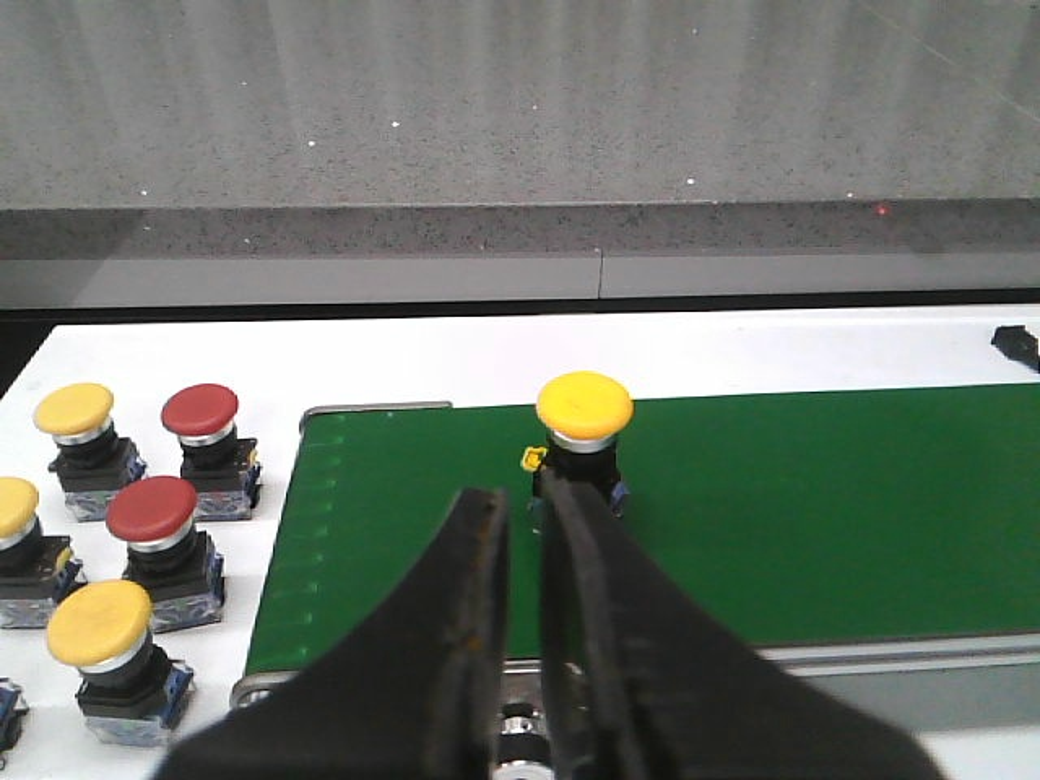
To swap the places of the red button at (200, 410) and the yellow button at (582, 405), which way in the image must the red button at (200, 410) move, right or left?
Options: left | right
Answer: right
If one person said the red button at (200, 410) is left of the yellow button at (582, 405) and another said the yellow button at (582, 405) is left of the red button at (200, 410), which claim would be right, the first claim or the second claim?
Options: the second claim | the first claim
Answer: the first claim
